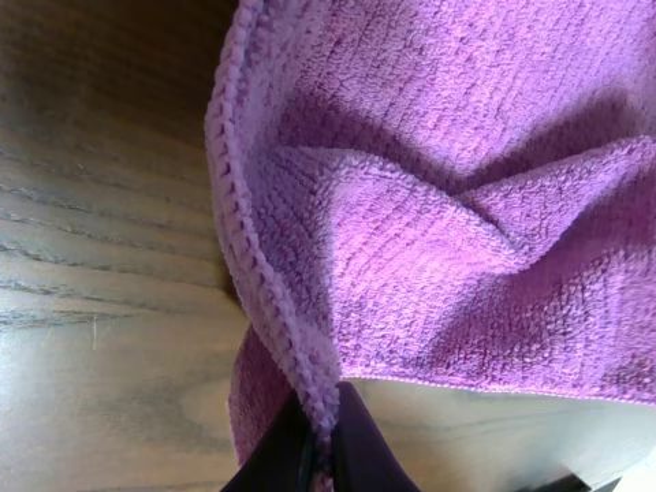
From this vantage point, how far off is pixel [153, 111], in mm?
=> approximately 115 mm
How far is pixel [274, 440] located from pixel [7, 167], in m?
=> approximately 0.090 m
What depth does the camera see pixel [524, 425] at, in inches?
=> approximately 14.4 in
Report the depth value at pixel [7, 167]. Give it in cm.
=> approximately 10.2 cm
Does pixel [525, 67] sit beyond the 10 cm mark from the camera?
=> yes
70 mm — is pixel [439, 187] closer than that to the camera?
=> no
